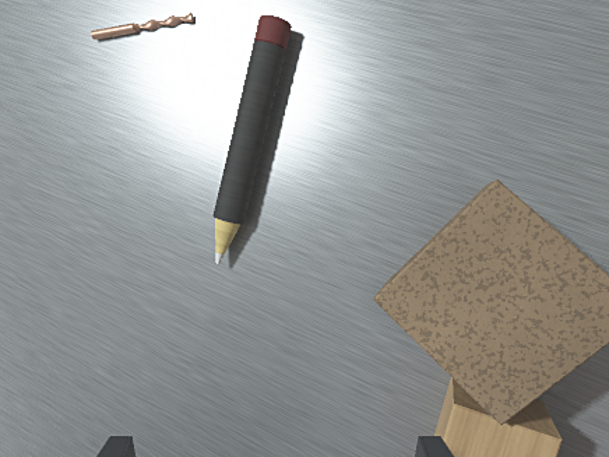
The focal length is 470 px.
What is the Euclidean distance between the marker at column 250, row 127 and the cube at column 502, row 453? -> 0.203m
Need depth of pixel column 376, row 337 from the camera. -> 0.270m
I want to know how far pixel column 85, row 199 is from the box at column 506, row 302. -> 0.271m
